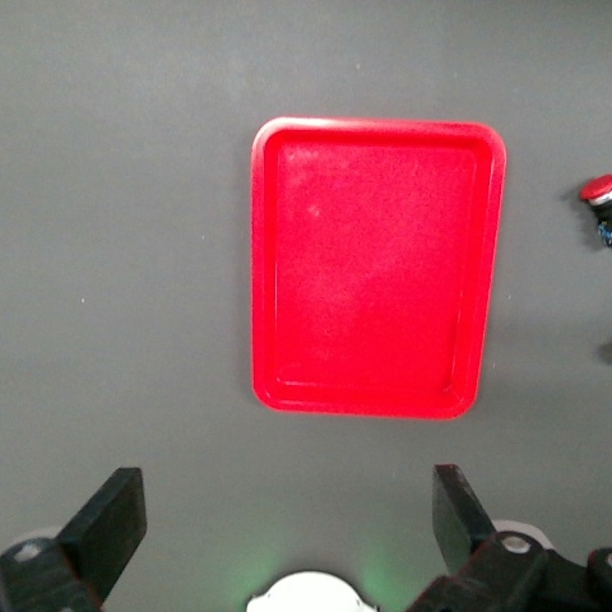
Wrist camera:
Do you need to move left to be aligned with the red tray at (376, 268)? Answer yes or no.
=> No
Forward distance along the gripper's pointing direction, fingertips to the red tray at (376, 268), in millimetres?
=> 416
